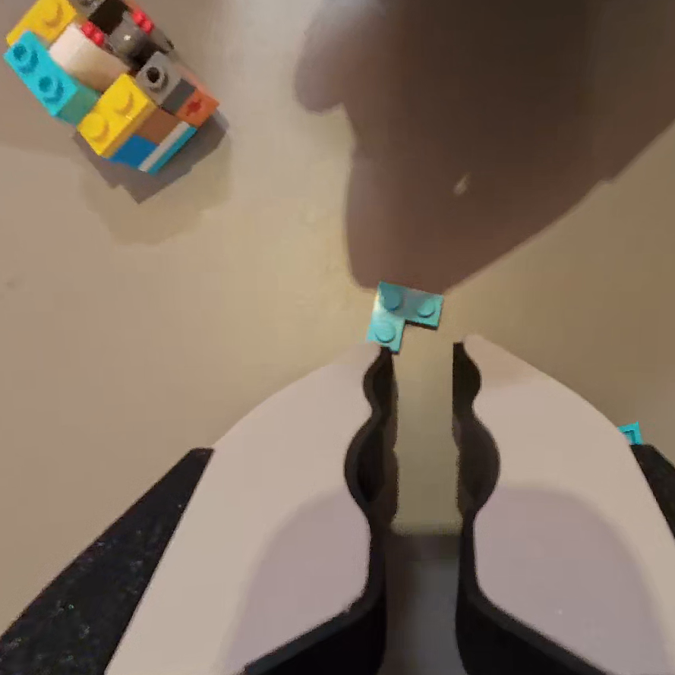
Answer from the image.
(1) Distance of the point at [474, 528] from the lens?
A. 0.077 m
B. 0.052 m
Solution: A.
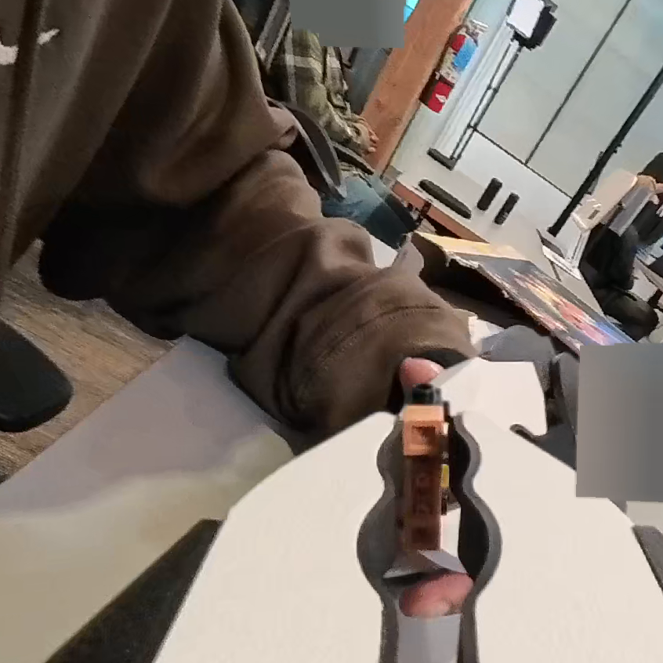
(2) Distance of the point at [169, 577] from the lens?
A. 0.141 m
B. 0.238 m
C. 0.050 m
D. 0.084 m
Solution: D.
